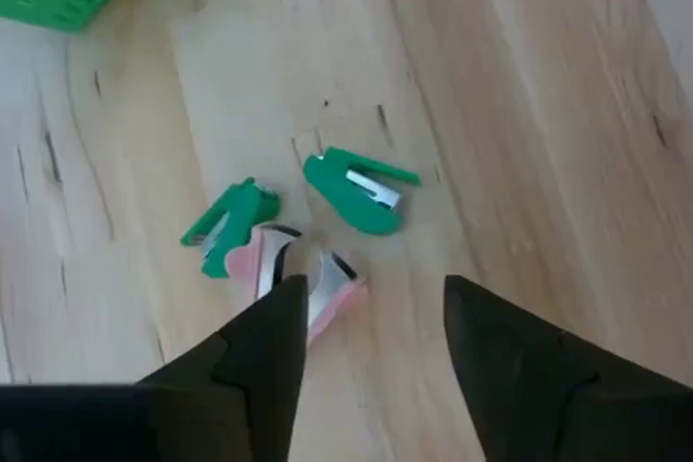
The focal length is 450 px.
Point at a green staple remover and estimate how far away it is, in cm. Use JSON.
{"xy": [246, 205], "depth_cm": 16.9}
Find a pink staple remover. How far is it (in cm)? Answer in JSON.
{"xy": [255, 260], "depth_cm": 16.0}
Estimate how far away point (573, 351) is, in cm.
6.8
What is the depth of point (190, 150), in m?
0.196
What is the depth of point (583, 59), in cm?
15.0
